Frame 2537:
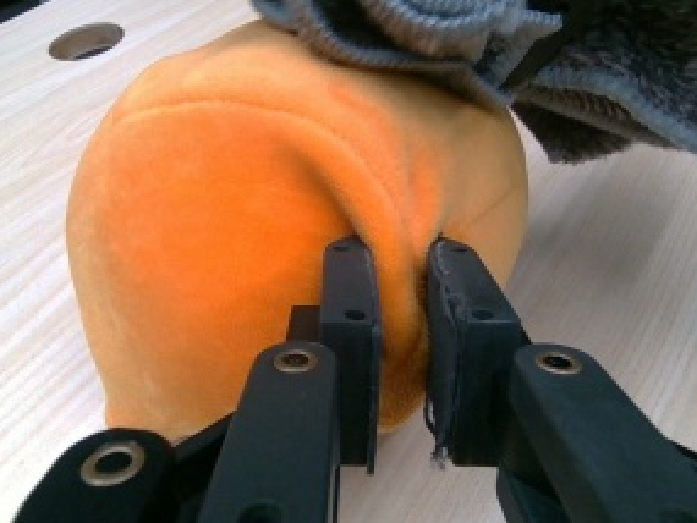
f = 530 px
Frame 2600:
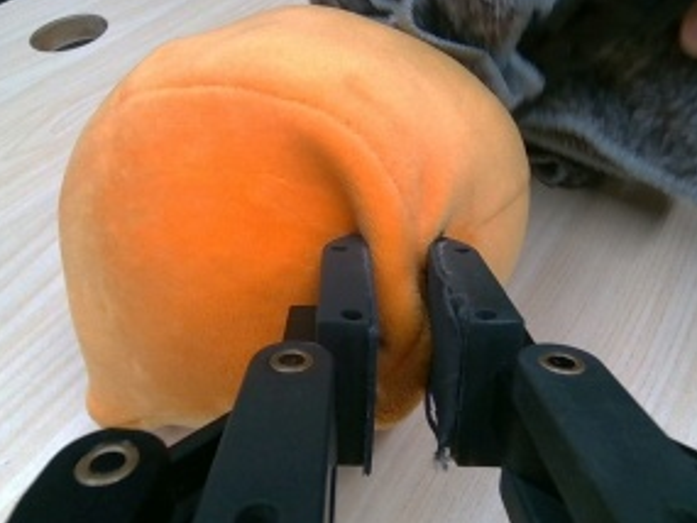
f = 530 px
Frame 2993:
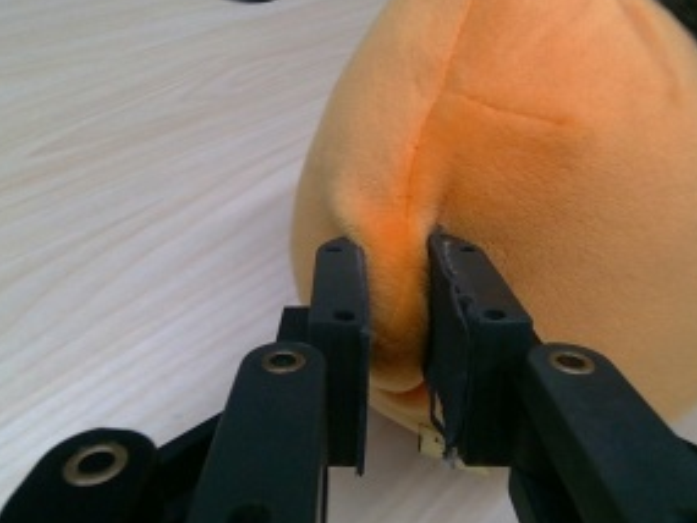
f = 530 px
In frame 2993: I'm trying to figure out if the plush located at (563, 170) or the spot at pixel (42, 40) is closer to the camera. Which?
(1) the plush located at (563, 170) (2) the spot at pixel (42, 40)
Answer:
(1) the plush located at (563, 170)
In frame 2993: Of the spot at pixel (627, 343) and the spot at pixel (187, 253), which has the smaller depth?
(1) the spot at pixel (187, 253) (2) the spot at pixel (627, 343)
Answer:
(2) the spot at pixel (627, 343)
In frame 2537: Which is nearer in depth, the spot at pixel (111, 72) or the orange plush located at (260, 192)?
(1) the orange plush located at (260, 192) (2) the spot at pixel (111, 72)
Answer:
(1) the orange plush located at (260, 192)
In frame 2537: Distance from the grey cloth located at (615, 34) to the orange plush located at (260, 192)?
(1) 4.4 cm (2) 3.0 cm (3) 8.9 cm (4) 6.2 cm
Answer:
(3) 8.9 cm
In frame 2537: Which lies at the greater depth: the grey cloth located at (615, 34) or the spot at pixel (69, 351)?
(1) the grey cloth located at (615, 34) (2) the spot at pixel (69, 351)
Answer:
(2) the spot at pixel (69, 351)
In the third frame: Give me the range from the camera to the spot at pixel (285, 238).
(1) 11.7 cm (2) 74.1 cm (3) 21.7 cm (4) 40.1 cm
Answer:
(3) 21.7 cm
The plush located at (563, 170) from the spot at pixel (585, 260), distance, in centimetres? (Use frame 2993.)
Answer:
1.9 cm.
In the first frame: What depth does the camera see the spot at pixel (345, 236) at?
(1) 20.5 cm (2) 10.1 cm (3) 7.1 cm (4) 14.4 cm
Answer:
(2) 10.1 cm
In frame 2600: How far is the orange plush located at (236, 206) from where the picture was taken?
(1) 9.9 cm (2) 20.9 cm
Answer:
(1) 9.9 cm
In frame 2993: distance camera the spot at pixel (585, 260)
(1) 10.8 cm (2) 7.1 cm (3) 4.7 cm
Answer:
(1) 10.8 cm
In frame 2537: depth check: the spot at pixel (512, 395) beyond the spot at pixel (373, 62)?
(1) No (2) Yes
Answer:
(1) No
